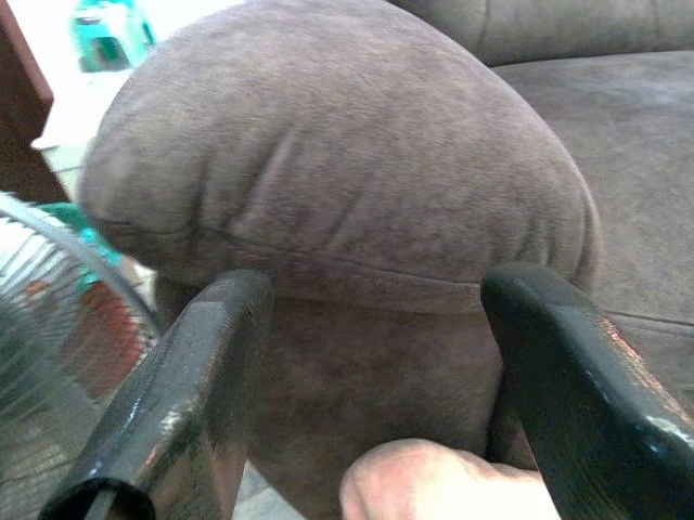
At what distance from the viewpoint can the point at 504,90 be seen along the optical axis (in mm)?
220

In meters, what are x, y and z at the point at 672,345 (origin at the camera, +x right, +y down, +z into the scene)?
(0.203, 0.056, 0.275)

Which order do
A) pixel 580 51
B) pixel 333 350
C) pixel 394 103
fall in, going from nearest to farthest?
pixel 394 103 < pixel 333 350 < pixel 580 51

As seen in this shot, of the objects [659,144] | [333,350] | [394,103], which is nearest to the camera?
[394,103]

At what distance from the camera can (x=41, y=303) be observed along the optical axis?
0.925ft

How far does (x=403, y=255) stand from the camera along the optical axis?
18.2 centimetres

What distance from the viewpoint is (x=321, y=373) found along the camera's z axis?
282 mm

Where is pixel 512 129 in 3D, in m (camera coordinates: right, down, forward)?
(0.072, -0.057, 0.195)

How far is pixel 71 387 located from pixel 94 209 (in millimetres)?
194

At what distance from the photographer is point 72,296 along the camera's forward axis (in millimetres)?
280

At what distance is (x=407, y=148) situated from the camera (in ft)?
0.57

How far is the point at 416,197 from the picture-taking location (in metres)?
0.17

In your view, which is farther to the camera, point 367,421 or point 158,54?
point 367,421

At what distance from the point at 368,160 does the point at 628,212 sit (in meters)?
0.24

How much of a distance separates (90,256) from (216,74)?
0.15 metres

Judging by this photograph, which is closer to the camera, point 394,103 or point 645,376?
point 645,376

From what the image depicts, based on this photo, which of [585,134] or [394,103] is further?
[585,134]

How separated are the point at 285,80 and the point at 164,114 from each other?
4.9 cm

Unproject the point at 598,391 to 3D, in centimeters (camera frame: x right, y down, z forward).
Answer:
(3.4, 1.8, 6.0)

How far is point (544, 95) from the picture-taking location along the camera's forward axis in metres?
0.48

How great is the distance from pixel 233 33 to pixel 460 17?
0.50 meters

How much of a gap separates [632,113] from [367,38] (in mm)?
331

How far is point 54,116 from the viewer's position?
2.720 feet
